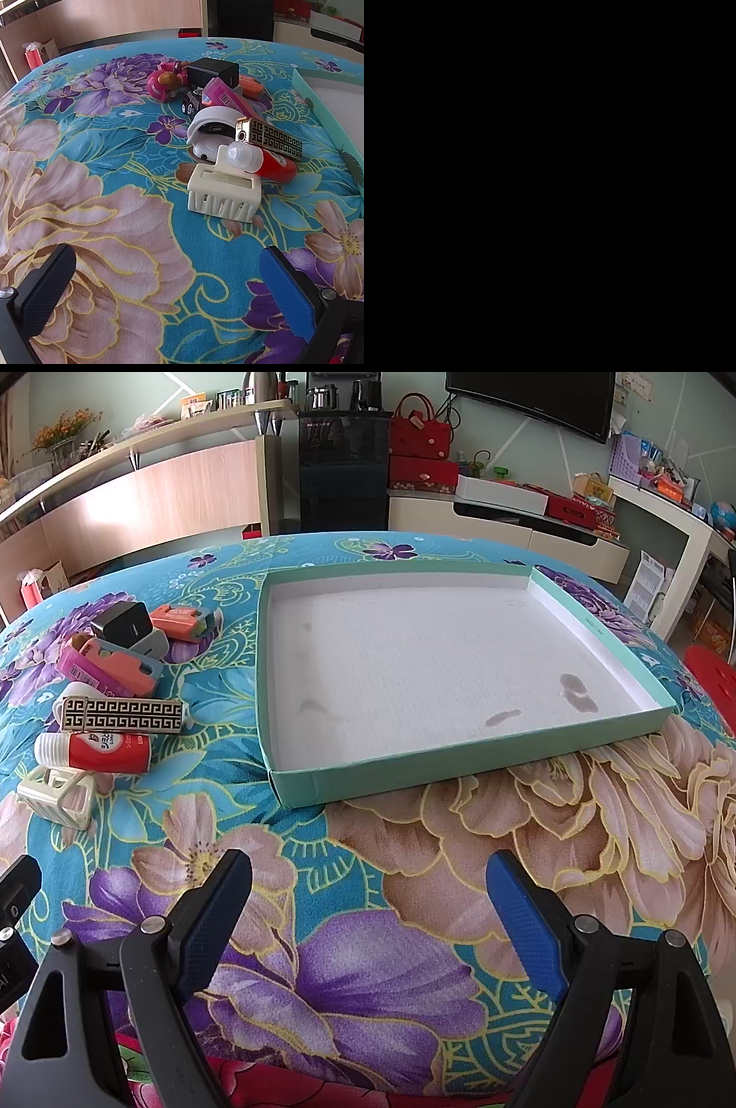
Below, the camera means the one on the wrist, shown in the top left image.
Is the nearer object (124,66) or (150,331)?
(150,331)

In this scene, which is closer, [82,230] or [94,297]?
[94,297]

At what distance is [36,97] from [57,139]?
0.547ft

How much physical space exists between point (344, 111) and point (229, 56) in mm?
221

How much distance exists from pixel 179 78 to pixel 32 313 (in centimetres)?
27.3

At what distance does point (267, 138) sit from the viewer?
16.0 cm

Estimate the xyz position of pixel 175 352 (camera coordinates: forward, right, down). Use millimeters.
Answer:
(106, -2, 105)

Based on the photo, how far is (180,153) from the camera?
20.9 cm

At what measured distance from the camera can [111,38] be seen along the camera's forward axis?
141.6cm

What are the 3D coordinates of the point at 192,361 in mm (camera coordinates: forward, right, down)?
(102, 9, 109)

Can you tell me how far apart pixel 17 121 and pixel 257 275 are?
1.223 feet

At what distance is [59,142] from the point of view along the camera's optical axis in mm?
230

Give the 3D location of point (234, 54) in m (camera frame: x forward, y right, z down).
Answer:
(0.354, 0.101, -0.234)

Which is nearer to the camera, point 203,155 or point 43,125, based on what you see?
point 203,155

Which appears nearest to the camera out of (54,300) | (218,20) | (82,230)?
(54,300)

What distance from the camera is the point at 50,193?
0.185 meters

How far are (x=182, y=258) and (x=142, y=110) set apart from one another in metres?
0.185

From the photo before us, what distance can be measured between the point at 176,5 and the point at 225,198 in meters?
1.471

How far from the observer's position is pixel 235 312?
12.0 cm

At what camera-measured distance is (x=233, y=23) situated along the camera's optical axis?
1.029 m

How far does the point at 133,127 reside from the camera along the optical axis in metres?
0.236

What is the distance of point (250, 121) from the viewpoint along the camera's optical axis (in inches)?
6.00

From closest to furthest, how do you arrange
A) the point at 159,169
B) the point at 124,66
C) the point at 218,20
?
the point at 159,169
the point at 124,66
the point at 218,20
